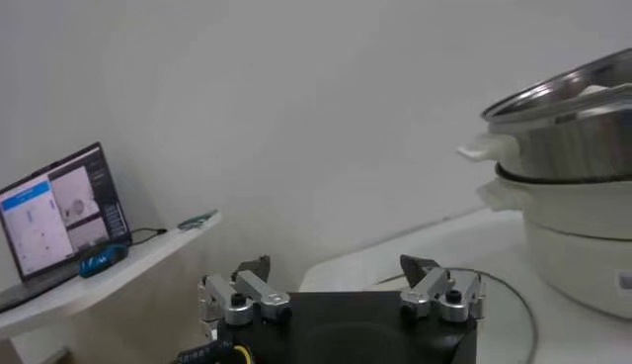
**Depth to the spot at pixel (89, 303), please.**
0.374 m

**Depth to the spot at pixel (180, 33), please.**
0.717 m

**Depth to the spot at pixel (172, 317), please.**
0.887 m

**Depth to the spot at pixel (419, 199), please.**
0.712 m

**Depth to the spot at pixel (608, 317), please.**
0.312 m

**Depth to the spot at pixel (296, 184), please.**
0.748 m

